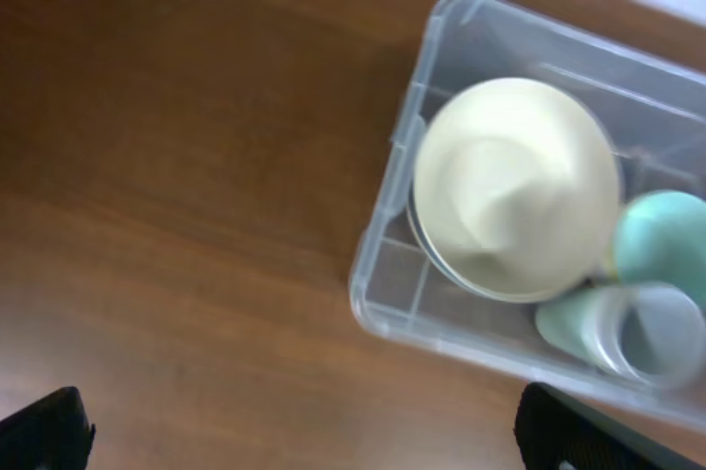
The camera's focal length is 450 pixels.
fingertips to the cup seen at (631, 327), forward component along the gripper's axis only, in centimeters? about 24 cm
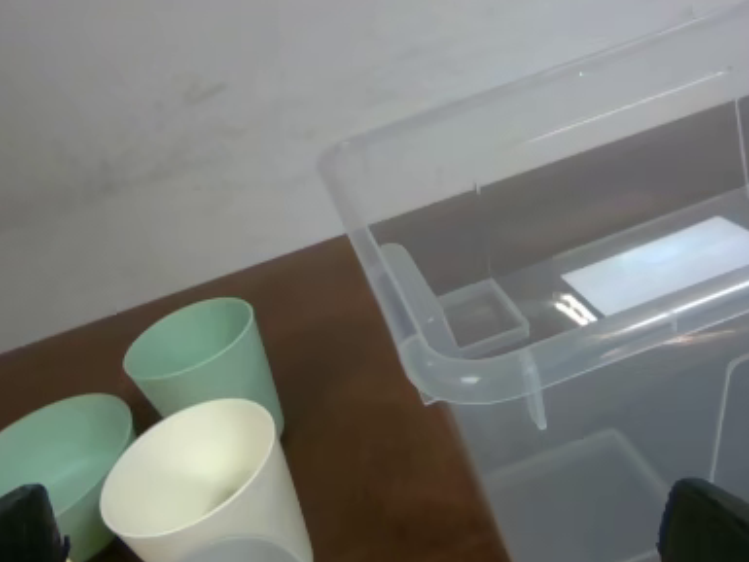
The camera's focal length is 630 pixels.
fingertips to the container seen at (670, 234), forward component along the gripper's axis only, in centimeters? about 35 cm
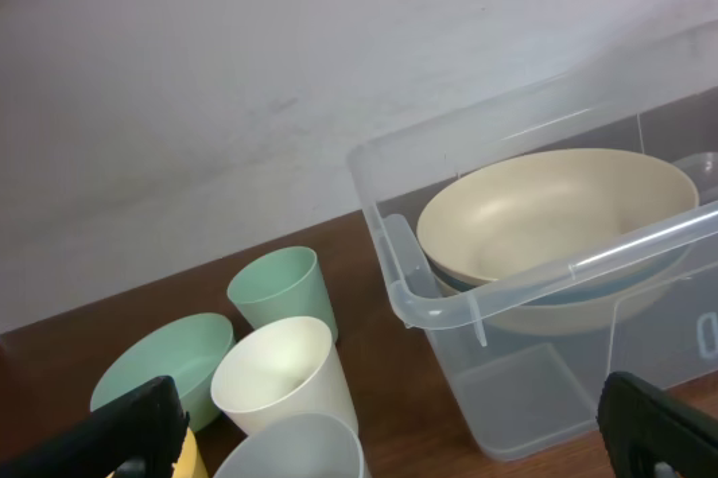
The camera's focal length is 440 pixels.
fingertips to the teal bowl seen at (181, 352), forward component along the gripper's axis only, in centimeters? about 26 cm
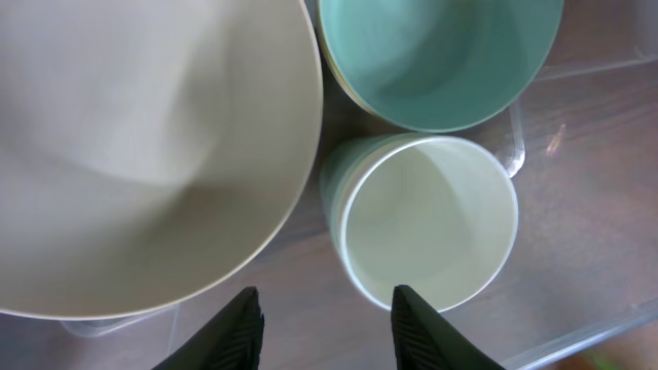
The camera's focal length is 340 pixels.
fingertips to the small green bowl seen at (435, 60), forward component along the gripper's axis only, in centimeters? about 15 cm
